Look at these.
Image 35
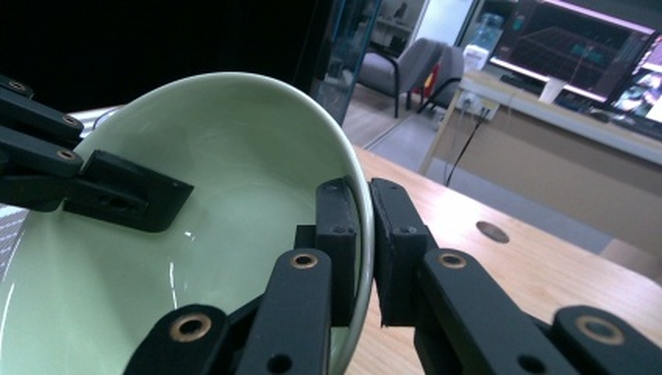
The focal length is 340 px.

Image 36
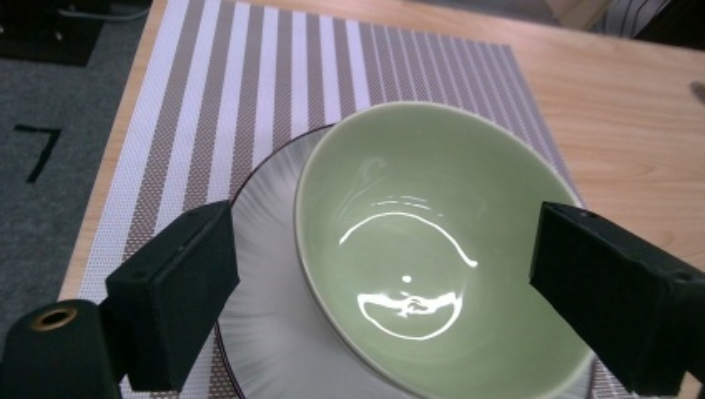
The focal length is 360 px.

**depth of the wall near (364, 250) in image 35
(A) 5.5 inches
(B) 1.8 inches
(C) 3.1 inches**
C

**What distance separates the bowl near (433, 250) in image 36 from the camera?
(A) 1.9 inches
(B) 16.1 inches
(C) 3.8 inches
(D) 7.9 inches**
D

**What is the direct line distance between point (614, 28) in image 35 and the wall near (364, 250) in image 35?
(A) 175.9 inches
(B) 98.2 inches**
B

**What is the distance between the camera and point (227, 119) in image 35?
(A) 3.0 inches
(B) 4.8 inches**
B

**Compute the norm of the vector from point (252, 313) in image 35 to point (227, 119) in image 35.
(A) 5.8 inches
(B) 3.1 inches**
B

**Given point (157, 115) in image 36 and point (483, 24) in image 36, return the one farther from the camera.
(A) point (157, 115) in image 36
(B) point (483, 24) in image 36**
B

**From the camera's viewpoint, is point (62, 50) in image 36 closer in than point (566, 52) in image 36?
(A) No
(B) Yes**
A

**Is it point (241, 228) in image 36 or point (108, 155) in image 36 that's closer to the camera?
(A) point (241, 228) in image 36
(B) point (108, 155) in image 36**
A

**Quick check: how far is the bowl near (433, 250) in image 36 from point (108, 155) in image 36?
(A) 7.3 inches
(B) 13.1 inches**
A

